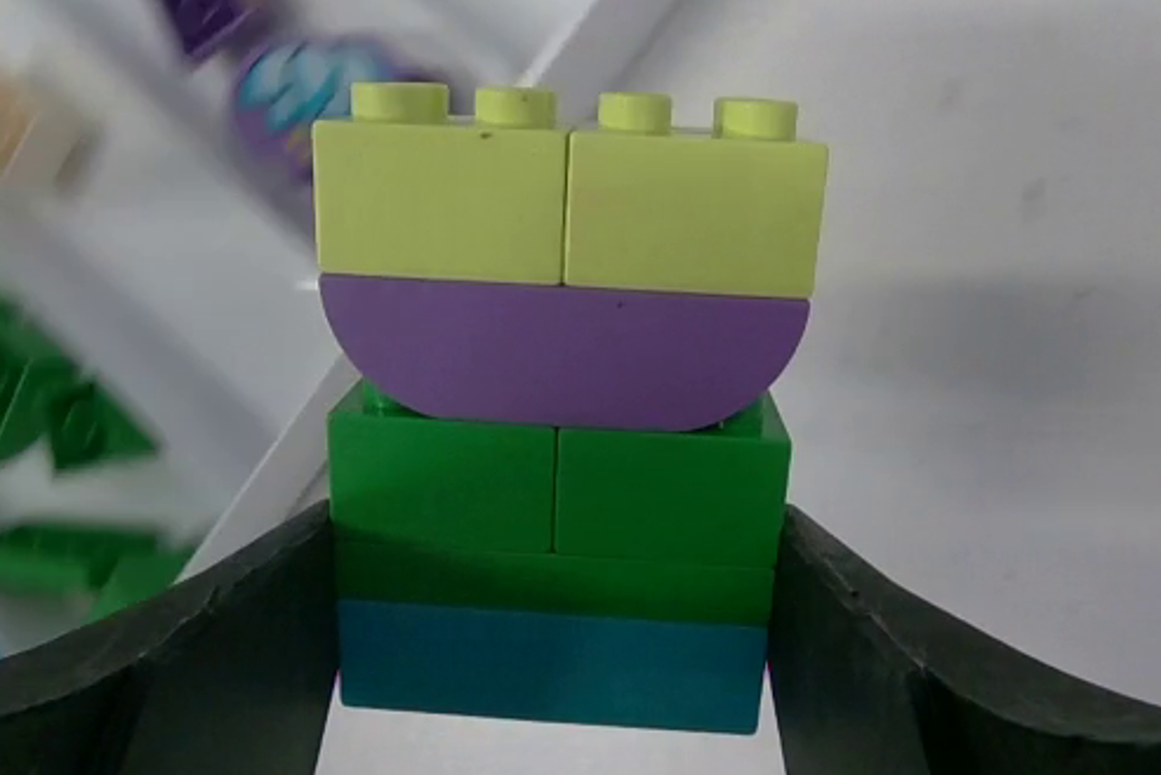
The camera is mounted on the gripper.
If the picture were mirrored top-to-bottom, would the purple brick at pixel x=210, y=5 then sit nearer the top edge than the green brick at pixel x=655, y=495? No
If the purple brick at pixel x=210, y=5 were moved to the other side of the green brick at pixel x=655, y=495, which way would it travel in the picture, left or right? Right
Suppose the picture is mirrored top-to-bottom. Is the yellow-green brick at pixel x=425, y=194 then to the left or right of the purple brick at pixel x=210, y=5? Right
Which side edge of the image does the green brick at pixel x=655, y=495 fail to be nearer to than the yellow-green brick at pixel x=425, y=194, left or right? Left
If a scanner read this picture from top to bottom, which of the purple brick at pixel x=210, y=5 or the yellow-green brick at pixel x=425, y=194 would get scanned last? The yellow-green brick
If I tell someone to run a cable straight from the camera to one object, which needs less cable, the green brick at pixel x=655, y=495 or the purple brick at pixel x=210, y=5? The green brick
